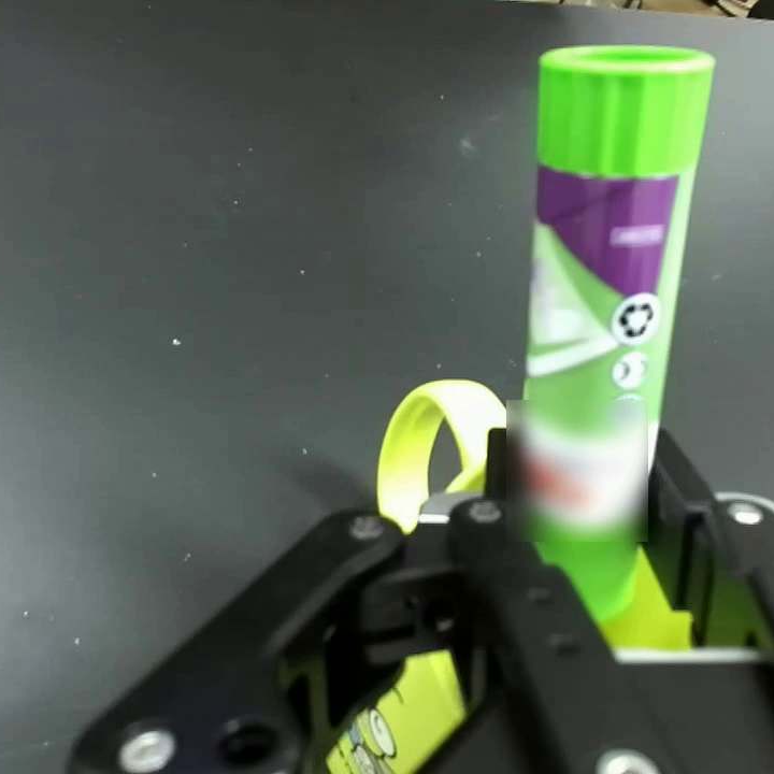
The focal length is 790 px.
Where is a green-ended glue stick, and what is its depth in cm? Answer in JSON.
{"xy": [622, 92], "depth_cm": 11.5}
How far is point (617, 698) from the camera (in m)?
0.078
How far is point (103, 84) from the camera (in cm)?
33.3
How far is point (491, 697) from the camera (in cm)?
9.2
